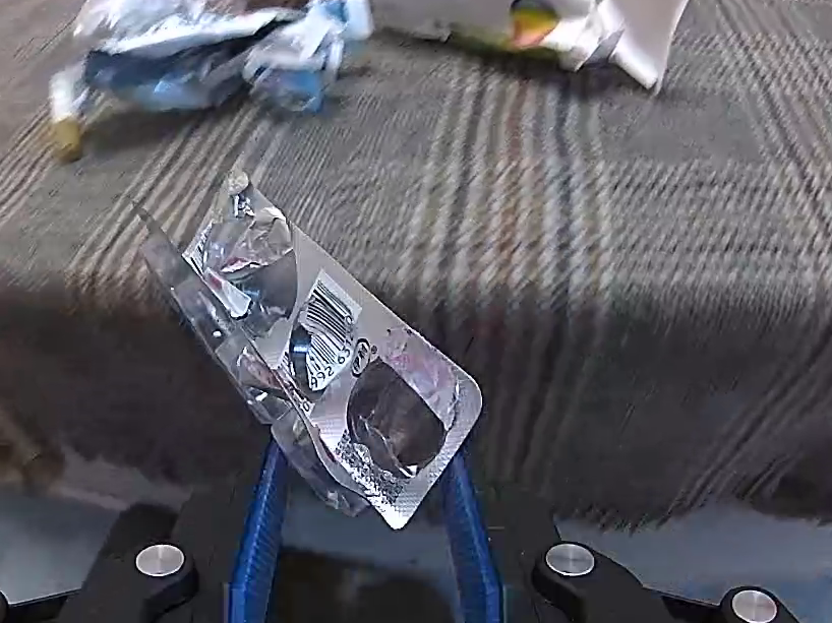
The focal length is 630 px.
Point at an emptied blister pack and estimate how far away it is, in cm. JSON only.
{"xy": [366, 410], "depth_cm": 11.0}
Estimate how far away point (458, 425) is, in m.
0.106
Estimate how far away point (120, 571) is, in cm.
7.1
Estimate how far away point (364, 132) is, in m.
0.227
